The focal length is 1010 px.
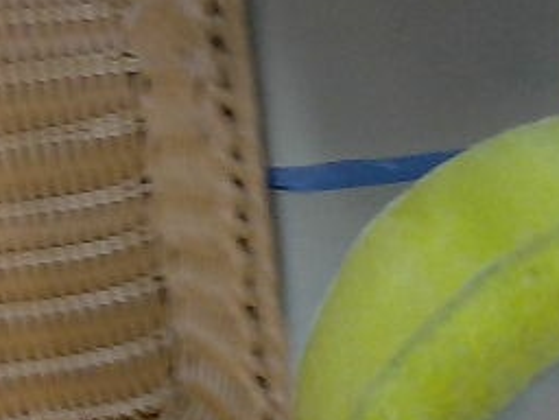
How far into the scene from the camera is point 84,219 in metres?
0.375

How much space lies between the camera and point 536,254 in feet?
0.388

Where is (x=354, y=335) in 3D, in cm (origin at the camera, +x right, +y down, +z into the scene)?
(1.0, 1.7, 13.8)

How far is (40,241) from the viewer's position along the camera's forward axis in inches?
14.79

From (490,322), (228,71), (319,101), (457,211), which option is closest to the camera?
(490,322)

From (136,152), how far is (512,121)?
0.141 metres

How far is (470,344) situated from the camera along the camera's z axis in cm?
11.8

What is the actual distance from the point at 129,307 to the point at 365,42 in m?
0.133

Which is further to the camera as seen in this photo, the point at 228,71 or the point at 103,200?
the point at 103,200

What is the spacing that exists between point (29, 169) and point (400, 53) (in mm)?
143

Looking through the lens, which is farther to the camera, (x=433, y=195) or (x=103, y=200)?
(x=103, y=200)

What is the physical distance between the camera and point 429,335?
0.120 m

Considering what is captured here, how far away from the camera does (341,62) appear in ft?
1.214

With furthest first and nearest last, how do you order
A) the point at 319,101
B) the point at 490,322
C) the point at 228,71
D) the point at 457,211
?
the point at 319,101
the point at 228,71
the point at 457,211
the point at 490,322

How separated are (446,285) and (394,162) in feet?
0.846

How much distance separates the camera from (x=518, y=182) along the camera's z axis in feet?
0.452

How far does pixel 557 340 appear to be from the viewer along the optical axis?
0.117 meters

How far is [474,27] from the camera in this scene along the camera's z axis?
37.0cm

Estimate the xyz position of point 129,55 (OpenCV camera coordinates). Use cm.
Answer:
(-5.4, -5.5, 36.0)

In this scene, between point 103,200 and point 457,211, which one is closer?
point 457,211

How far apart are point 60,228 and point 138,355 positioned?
0.057 meters

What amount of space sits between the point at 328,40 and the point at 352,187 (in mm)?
56

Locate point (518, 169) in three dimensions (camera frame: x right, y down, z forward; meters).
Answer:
(0.034, -0.006, 0.142)
